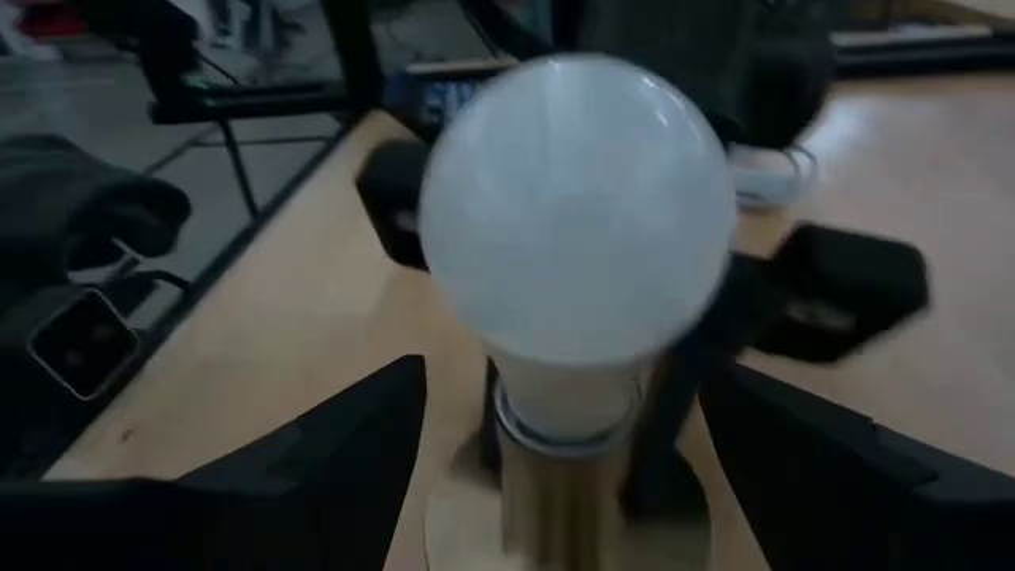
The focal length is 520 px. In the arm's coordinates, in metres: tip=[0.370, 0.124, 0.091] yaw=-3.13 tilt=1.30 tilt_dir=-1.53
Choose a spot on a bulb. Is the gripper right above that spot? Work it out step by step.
Bulb: at (579, 222)
Going straight down, the gripper lands at: (563, 446)
Gap right in the image ≈ 0.005 m
Gap up in the image ≈ -0.006 m, after correcting for the viewing angle (in raw pixels, the point is above the landing spot)
Image right, in the arm's axes = (cos(yaw), sin(yaw)) = (cos(-3.13), sin(-3.13)) = (-1.000, -0.012)
Image up, in the arm's axes = (-sin(yaw), cos(yaw)) = (0.012, -1.000)
Move = gap right · image right + gap up · image up = 0.005 · (-1.000, -0.012) + (-0.006) · (0.012, -1.000) = (-0.005, 0.006) m
Target = tip + move = (0.370, 0.124) + (-0.005, 0.006) = (0.365, 0.130) m
Length of the move = √((-0.005)² + 0.006²) = 0.008 m
Lined up (within 0.02 m)? 0.008 < 0.02, so yes
